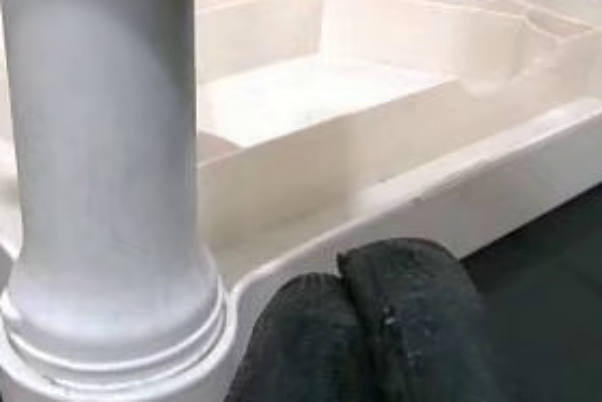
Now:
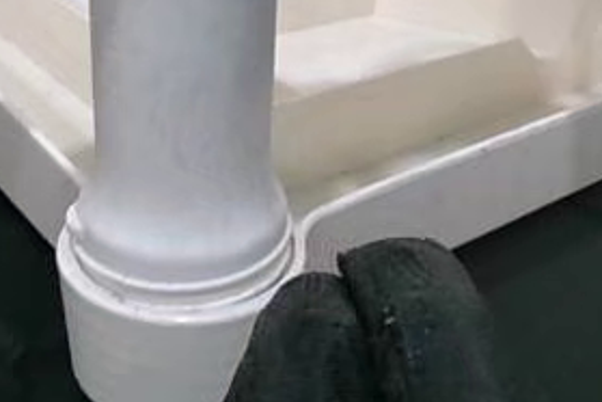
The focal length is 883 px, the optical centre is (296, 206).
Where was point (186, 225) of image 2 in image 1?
[116, 301]
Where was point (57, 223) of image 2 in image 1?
out of view
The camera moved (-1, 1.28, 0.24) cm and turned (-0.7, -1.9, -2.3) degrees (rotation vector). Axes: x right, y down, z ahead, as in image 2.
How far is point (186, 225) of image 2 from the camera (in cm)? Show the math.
Match in image 1: (116, 301)
Lens distortion: small
Corrected for the turn = (116, 301) rotated by (0.7, 1.9, 2.3) degrees = (143, 283)
Disparity in y = 283 − 225 = 58 px
Pixels from centre = 283 − 206 = 77 px
Depth = (focal length × move down − pixels from centre × move ahead) ÷ disparity = (883 × 1.28 − 77 × 0.24) ÷ 58 = (1130.24 − 18.48) ÷ 58 = 1111.76 ÷ 58 = 19.2 cm
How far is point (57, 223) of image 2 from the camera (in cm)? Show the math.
Match in image 1: out of view, so can't triangulate
Depth ≈ 24.8 cm
